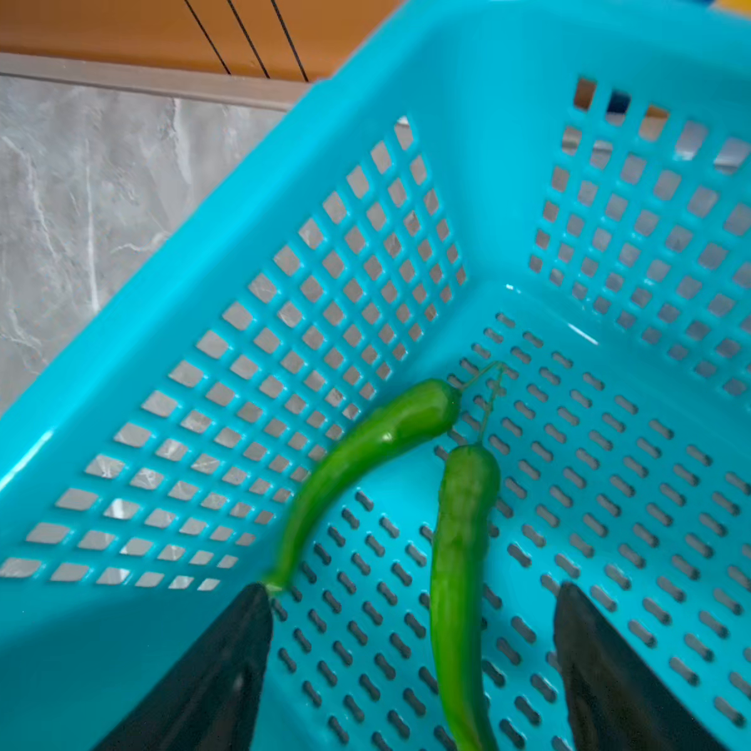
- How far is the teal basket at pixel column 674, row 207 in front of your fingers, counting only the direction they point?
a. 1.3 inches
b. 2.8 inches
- b
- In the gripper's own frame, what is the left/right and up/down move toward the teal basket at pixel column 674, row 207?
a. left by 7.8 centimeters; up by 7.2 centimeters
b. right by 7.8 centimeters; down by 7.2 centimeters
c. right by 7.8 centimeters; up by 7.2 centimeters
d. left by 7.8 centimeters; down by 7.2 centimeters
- c
